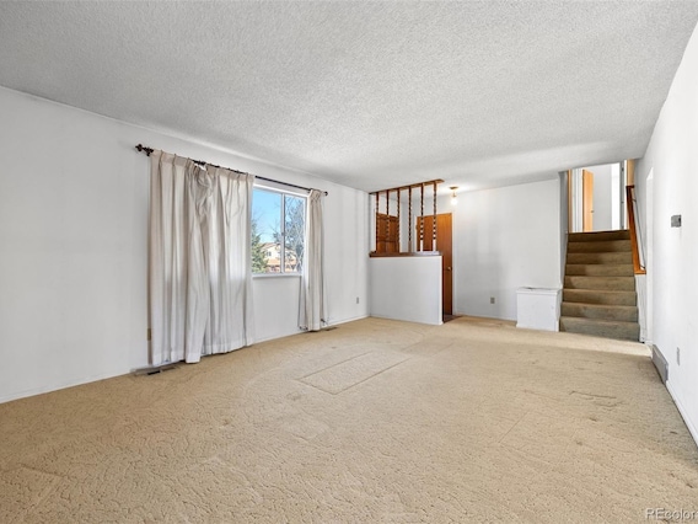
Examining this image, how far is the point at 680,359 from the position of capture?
2454 mm

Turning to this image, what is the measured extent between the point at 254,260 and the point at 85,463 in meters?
2.88

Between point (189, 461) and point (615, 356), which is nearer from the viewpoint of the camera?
point (189, 461)

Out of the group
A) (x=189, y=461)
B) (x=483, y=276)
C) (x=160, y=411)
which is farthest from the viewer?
(x=483, y=276)

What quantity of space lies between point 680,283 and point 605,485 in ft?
5.67

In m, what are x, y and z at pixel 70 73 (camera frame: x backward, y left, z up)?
(-2.22, 2.06, 1.39)

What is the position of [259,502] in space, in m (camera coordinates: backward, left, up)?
(-1.42, 0.41, -1.09)

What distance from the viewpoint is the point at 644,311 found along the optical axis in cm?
434

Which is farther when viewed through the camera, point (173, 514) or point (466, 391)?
point (466, 391)

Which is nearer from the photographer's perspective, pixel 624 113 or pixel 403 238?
pixel 624 113

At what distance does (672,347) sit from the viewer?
8.89ft

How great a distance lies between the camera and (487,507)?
1429 millimetres

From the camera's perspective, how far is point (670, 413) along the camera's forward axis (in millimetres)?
2344

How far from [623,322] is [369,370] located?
3.95m

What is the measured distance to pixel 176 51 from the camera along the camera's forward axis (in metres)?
2.02

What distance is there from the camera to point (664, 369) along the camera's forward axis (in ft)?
9.73

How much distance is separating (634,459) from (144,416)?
3013 mm

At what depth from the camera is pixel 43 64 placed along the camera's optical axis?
211 cm

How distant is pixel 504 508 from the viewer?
142 cm

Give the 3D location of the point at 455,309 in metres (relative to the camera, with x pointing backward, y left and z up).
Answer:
(-6.86, -2.23, -1.00)

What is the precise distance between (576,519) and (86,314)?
3.66 meters

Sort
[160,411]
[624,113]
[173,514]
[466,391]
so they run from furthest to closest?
[624,113] > [466,391] > [160,411] > [173,514]

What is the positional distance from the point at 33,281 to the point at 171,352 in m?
1.32
